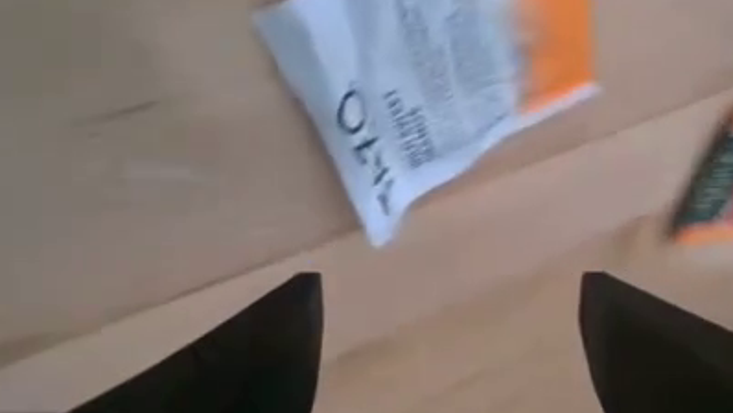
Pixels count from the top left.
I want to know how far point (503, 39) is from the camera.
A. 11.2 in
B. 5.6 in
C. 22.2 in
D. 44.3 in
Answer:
B. 5.6 in
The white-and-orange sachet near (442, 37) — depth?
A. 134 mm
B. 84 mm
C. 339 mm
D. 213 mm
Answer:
A. 134 mm
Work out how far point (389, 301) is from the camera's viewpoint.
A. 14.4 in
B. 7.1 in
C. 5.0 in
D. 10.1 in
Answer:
B. 7.1 in
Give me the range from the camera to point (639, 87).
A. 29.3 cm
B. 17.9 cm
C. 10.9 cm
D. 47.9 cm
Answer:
B. 17.9 cm
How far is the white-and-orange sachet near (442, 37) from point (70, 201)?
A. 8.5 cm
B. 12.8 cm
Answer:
A. 8.5 cm
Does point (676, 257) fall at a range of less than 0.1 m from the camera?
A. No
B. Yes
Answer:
A. No
